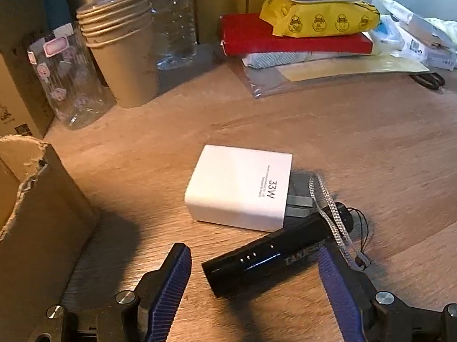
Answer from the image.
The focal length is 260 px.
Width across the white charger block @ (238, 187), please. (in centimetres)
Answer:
roughly 5.5 cm
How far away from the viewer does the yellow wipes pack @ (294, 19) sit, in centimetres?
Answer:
It's about 23.4 cm away.
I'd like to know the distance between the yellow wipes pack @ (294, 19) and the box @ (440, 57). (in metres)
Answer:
0.241 m
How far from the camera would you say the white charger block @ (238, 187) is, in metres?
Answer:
Maybe 0.143 m.
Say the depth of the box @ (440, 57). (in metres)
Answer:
Depth: 0.279 m.
